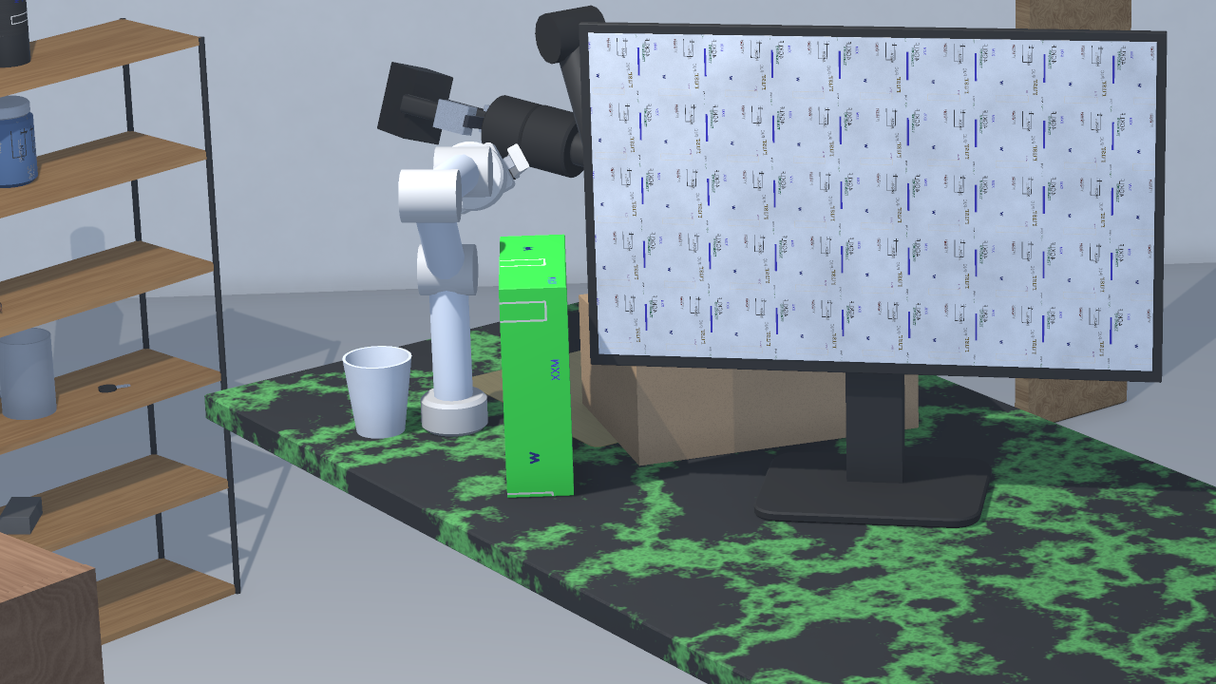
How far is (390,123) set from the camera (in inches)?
184.42

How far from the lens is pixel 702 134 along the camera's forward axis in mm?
3804

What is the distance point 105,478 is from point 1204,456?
161.2cm

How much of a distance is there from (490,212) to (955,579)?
3.044 metres

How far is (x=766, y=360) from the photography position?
12.689 ft

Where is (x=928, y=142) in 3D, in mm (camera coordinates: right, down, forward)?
(304, -190, 3766)

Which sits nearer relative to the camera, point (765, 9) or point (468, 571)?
point (468, 571)

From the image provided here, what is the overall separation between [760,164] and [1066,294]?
1.042 ft

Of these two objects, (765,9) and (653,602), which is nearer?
(653,602)

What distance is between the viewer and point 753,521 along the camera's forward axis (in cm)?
383.8

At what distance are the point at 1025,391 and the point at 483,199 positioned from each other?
1877mm

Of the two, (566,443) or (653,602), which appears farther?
(566,443)

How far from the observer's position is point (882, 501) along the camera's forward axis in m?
3.850

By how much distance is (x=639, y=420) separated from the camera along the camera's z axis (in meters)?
3.974

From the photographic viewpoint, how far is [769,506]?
12.614 ft

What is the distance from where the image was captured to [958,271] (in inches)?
149.68

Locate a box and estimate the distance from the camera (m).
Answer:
(417, 87), 4.650 m

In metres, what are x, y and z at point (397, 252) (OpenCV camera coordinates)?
(-0.354, -0.151, 6.669)
